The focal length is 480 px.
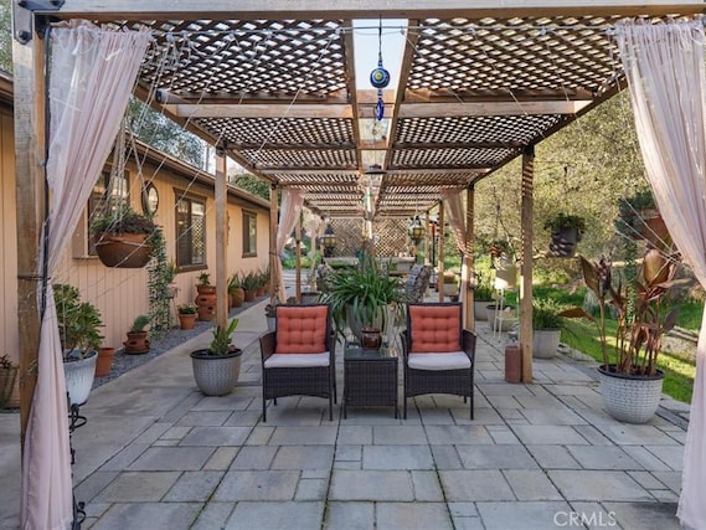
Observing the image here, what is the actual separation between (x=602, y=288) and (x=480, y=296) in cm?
491

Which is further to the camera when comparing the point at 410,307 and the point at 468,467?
the point at 410,307

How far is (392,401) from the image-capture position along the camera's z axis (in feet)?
12.2

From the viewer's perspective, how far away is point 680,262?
2883mm

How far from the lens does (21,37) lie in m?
2.33

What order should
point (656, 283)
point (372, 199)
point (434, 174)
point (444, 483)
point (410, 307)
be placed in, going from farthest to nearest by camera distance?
point (372, 199) → point (434, 174) → point (410, 307) → point (656, 283) → point (444, 483)

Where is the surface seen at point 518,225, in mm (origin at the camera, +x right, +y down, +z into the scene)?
(3428, -823, 9964)

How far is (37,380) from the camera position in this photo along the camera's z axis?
2.22 m

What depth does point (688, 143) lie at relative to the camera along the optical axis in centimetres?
224

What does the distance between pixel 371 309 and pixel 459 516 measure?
2.17 meters

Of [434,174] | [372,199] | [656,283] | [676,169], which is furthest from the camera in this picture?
[372,199]

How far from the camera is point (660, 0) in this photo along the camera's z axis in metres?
2.26

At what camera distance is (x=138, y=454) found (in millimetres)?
3077

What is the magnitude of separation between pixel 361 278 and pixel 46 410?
273 centimetres

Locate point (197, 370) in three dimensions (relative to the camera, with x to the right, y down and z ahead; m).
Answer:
(-1.34, 0.91, 4.23)

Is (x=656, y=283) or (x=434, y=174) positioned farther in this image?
(x=434, y=174)

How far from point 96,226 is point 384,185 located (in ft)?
16.9

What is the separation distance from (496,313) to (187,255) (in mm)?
5247

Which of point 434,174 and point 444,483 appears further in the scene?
point 434,174

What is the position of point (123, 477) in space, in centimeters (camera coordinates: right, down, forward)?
(-129, 120, 277)

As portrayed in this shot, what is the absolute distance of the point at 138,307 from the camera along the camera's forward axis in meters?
6.52

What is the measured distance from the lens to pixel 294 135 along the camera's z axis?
4.84 m

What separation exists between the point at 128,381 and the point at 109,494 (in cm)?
235
